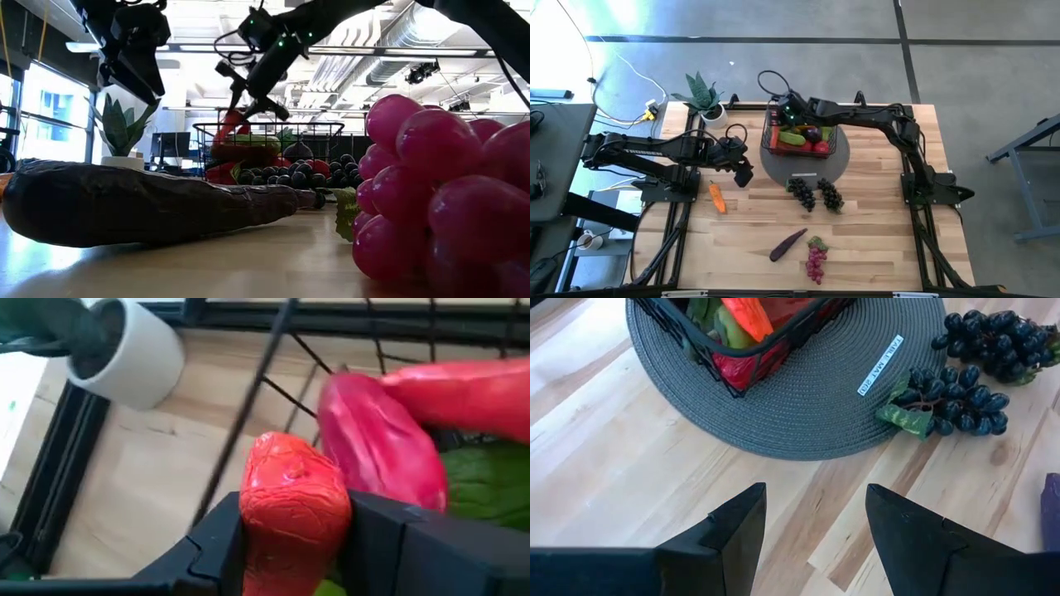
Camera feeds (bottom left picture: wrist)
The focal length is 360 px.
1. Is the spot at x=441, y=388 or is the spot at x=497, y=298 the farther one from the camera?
the spot at x=497, y=298
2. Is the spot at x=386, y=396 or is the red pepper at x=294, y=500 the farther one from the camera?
the spot at x=386, y=396
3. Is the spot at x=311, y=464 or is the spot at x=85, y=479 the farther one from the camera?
the spot at x=85, y=479
